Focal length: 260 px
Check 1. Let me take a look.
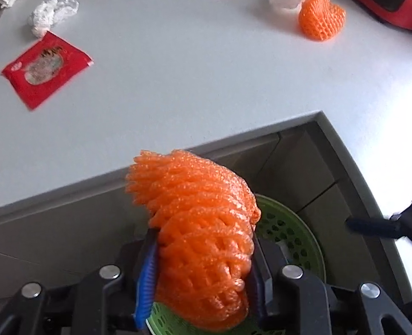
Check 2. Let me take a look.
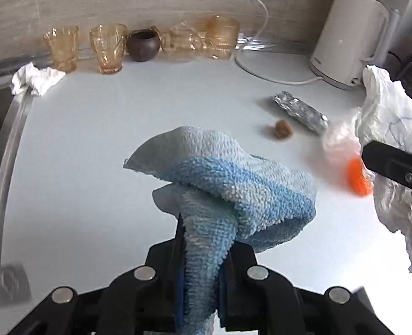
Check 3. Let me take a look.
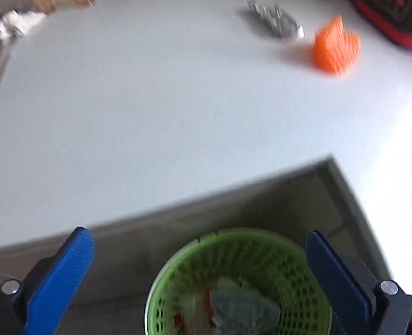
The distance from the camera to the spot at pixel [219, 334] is 47.7 centimetres.
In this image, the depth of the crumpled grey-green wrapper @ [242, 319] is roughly 47.9 centimetres.
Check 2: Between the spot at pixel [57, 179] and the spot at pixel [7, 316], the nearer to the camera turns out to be the spot at pixel [7, 316].
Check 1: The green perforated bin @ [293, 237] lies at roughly 39.3 centimetres from the camera.
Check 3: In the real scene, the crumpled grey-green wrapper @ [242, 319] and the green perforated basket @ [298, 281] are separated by 17.1 centimetres, point to point.
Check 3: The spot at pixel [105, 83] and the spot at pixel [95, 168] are 12.8 centimetres apart.
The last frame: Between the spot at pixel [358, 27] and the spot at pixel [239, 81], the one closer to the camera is the spot at pixel [239, 81].
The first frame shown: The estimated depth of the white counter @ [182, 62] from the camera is 28.1 centimetres.
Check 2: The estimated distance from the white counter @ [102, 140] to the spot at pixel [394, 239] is 46.0 centimetres.
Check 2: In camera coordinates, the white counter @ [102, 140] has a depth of 35.8 centimetres.
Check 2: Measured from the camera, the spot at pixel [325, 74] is 56.9 centimetres away.
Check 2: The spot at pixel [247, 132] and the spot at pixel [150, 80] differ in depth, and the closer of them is the spot at pixel [247, 132].
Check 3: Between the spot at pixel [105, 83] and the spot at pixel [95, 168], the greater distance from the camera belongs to the spot at pixel [105, 83].
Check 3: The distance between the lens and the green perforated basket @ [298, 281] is 39.3 centimetres.
